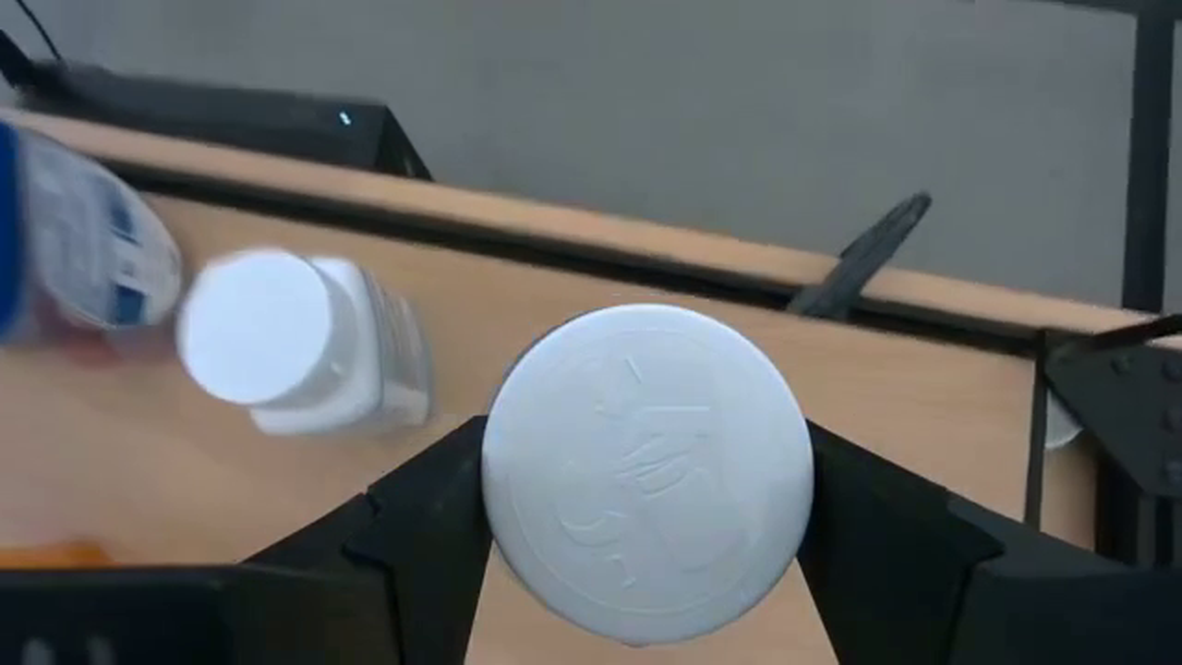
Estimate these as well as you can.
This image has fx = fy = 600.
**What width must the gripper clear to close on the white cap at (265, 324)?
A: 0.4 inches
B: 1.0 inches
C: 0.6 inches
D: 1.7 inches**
D

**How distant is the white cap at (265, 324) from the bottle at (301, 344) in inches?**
0.5 inches

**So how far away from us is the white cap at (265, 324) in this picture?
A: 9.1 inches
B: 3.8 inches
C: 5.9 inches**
C

